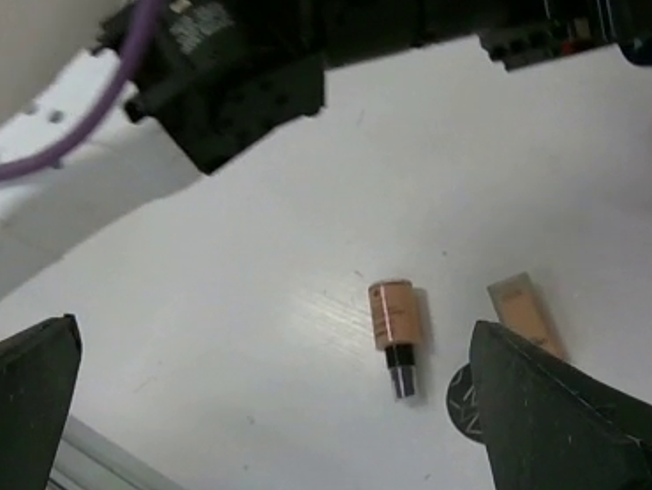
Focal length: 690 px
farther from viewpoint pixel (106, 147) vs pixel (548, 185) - Pixel (548, 185)
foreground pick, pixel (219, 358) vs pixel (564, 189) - Pixel (564, 189)
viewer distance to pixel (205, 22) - 29 centimeters
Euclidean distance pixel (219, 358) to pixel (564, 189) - 34 centimeters
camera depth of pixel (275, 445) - 59 centimeters
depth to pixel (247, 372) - 62 centimeters
